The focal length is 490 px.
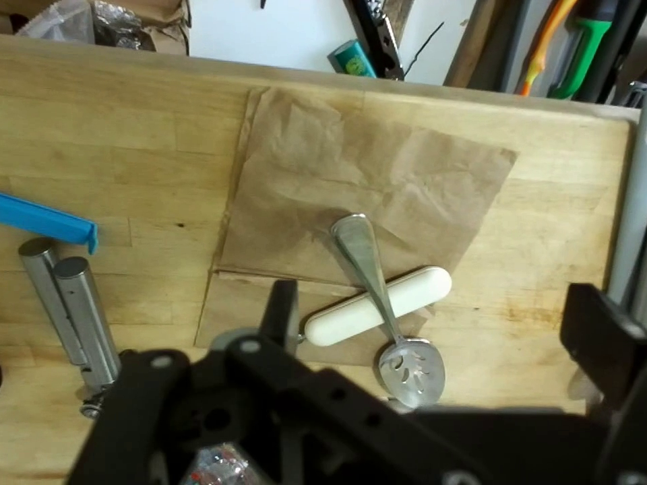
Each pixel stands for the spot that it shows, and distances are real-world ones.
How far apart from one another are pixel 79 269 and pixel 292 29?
26.9 centimetres

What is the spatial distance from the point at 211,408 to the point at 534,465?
68 mm

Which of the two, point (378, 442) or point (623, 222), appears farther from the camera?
point (623, 222)

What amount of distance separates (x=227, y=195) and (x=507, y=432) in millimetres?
239

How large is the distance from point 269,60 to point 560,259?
293 millimetres

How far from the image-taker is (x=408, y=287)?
1.144 feet

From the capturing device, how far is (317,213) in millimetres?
314

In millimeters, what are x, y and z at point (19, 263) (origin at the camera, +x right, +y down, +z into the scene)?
(-190, 13, 316)

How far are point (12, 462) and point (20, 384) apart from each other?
11.6cm

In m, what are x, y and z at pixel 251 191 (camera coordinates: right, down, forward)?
(-0.044, -0.031, 0.300)

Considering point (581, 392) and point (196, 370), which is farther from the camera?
point (581, 392)

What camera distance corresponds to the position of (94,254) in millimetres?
318

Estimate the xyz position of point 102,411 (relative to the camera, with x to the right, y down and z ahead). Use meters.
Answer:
(-0.041, 0.032, 0.093)

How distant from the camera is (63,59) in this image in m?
0.248

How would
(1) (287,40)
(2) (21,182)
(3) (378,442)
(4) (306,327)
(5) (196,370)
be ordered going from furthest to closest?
(1) (287,40) → (4) (306,327) → (2) (21,182) → (5) (196,370) → (3) (378,442)

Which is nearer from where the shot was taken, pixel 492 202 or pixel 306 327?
pixel 492 202

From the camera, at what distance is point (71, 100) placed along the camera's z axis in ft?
0.847

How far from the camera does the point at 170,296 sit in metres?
0.345

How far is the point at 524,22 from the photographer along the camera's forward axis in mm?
417

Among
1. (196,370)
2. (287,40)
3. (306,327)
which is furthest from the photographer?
(287,40)

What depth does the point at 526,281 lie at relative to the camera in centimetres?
37.0

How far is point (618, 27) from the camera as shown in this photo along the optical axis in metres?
0.426

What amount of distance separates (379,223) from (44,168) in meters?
0.199
